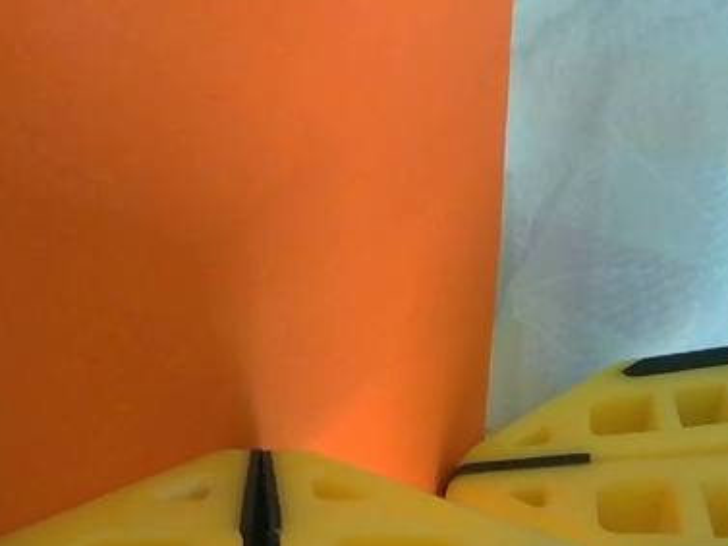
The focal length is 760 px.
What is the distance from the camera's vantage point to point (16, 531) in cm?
7.1

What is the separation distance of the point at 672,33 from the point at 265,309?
102 mm

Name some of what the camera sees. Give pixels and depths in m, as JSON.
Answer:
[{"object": "paper", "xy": [149, 122], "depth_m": 0.067}]

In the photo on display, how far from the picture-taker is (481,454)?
13.1 cm

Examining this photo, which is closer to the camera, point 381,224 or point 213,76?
point 213,76

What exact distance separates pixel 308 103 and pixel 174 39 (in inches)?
0.73

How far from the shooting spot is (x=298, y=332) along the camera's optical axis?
0.301 feet

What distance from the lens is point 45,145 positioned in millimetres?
60

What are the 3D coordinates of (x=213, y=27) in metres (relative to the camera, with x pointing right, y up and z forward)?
(-0.014, 0.023, 0.069)

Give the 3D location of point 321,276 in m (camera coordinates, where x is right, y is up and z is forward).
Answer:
(-0.005, 0.000, 0.092)

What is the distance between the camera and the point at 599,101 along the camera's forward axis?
0.133 m

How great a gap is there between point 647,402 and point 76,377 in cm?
9.6

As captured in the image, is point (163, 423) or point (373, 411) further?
point (373, 411)

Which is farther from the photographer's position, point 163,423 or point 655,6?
point 655,6

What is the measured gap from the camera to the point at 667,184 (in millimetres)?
162

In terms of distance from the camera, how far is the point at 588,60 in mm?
126

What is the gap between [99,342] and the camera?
7.1 centimetres

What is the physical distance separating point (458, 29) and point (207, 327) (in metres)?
0.050
